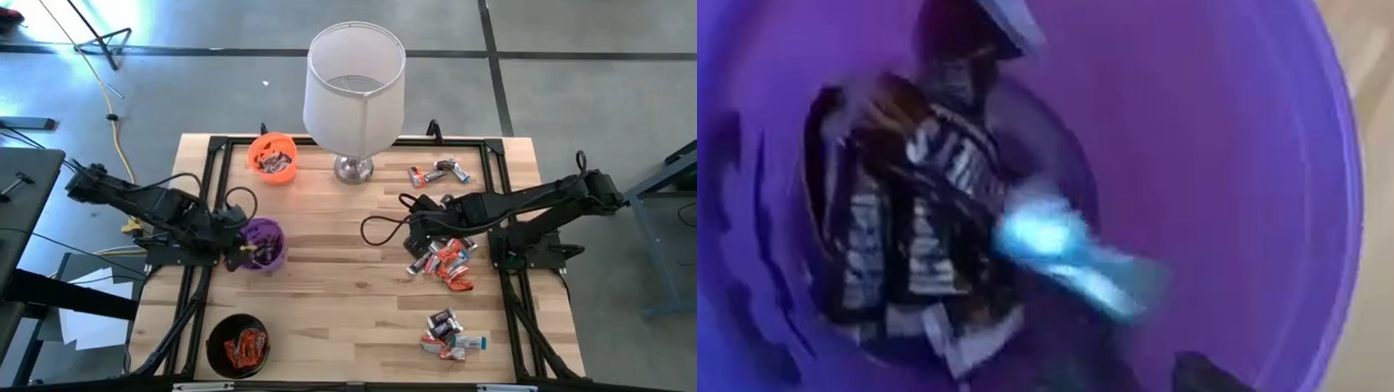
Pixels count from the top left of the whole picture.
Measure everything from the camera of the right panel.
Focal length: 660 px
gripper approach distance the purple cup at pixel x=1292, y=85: 5 cm
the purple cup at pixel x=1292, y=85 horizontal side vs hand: right
